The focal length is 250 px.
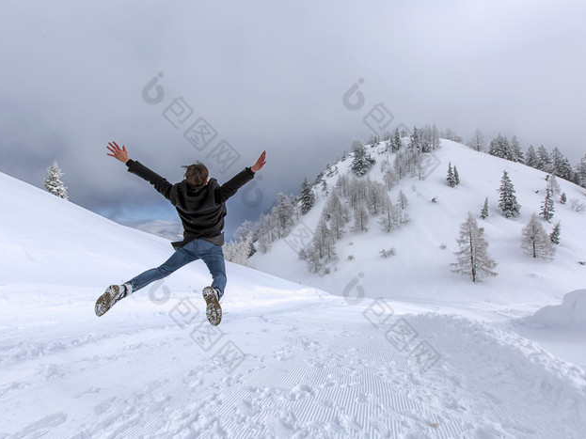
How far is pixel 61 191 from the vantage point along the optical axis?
3149 cm

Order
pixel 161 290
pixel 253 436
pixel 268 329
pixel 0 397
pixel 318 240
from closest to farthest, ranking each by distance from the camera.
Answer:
pixel 253 436, pixel 0 397, pixel 268 329, pixel 161 290, pixel 318 240

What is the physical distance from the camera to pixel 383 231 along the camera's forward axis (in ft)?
174

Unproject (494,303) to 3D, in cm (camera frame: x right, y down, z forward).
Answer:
(2404, 1005, 3083)

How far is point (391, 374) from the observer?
2.86 metres

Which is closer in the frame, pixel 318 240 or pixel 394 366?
pixel 394 366

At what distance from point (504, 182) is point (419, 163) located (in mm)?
23394

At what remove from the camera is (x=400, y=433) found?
1.85m

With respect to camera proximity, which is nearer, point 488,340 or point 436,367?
point 436,367

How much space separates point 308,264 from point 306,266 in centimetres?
145

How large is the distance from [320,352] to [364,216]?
5407cm

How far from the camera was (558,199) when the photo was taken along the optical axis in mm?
61026

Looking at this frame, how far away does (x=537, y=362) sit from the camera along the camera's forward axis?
2905 millimetres

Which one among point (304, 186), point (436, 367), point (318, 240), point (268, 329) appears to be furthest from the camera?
point (304, 186)

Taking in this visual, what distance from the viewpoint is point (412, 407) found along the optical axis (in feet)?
7.20

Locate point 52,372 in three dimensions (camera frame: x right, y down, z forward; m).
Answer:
(-2.69, 1.71, 2.73)

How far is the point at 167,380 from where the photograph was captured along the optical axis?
2.58m

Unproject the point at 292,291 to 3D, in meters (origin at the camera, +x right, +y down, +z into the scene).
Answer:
(-0.11, 4.92, 17.06)

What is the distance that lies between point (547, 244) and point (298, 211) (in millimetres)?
52427

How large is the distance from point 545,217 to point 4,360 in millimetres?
74030

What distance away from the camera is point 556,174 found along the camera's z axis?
75933 millimetres

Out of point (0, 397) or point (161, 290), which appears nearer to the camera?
point (0, 397)

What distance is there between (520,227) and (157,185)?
64625 millimetres
